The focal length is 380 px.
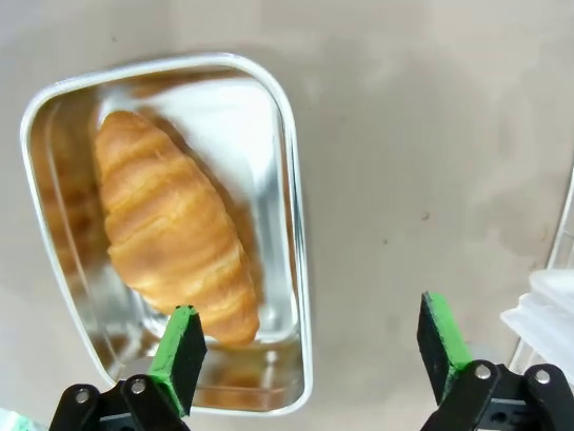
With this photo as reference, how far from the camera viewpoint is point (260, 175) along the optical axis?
0.197 m

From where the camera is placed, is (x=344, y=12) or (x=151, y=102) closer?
(x=344, y=12)

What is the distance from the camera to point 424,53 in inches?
6.51

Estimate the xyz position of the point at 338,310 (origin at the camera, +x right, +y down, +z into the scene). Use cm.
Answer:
(3.1, 5.8, 22.9)

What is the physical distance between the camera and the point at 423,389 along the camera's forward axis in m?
0.254

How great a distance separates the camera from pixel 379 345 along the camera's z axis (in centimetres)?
23.8

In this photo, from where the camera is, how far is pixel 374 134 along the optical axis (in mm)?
184

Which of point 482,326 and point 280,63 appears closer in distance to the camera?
point 280,63

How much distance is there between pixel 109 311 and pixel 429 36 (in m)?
0.234

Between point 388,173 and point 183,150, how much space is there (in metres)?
0.107

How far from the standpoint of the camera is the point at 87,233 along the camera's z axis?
7.54 inches

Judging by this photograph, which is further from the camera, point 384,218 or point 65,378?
point 65,378

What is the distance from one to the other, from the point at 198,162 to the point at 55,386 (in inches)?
11.42

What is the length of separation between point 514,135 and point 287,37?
0.419ft

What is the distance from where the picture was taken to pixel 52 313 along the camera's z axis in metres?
0.261

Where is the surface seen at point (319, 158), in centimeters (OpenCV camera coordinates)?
(1.6, -2.9, 19.2)

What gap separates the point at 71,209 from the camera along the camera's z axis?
17.8 centimetres

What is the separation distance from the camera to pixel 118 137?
6.66 inches

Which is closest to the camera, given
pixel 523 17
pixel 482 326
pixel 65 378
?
pixel 523 17

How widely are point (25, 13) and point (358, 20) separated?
0.196 metres

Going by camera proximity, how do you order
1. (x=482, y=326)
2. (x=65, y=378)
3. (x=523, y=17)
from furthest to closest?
1. (x=65, y=378)
2. (x=482, y=326)
3. (x=523, y=17)

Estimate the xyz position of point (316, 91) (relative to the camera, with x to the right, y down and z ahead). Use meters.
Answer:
(0.014, -0.060, 0.179)

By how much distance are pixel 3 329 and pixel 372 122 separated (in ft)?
1.187
